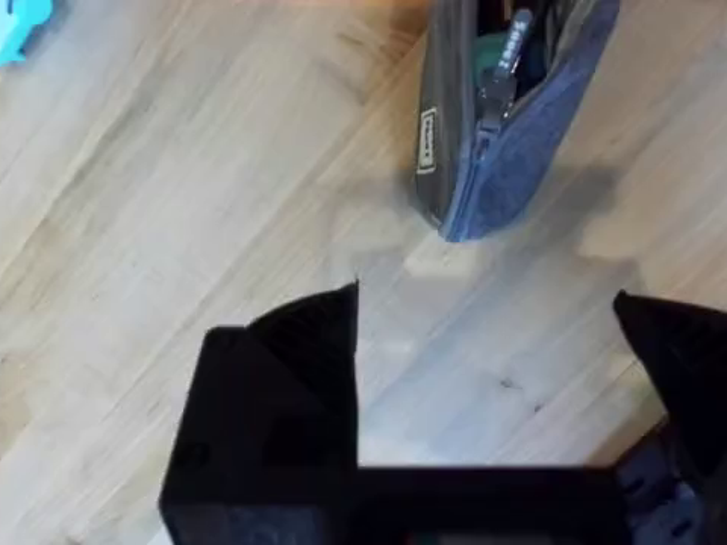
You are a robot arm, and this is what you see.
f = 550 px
Distance of the point at x=18, y=188 from the lens in cm?
About 42.9cm
Can you measure the point at x=576, y=411 to the point at x=447, y=261 in cm?
About 13.4cm
depth check: the point at x=447, y=261 vs the point at x=112, y=450, which is farther
The point at x=112, y=450
Depth to the point at x=32, y=318, please. (in cm)
About 43.8cm
Tell me the distance from the viewpoint to the point at x=576, y=411. (in cm)
About 37.4cm
Depth to the point at x=541, y=303, please. (in cm)
About 37.0cm
Compute the depth of the point at x=24, y=24 in camera coordinates. (in cm)
About 38.9cm
